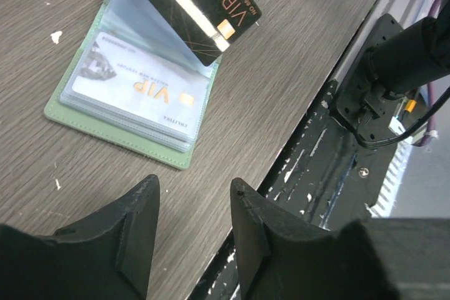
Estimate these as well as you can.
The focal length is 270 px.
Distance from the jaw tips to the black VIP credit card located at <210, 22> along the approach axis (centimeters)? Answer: 10.0 centimeters
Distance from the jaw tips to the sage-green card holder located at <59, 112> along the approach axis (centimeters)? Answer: 5.0 centimeters
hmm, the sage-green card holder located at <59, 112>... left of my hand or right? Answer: left
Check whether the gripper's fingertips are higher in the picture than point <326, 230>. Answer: yes
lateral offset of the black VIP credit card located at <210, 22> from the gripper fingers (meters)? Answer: right 0.011 meters
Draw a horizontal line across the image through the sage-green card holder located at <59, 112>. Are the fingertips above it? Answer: no
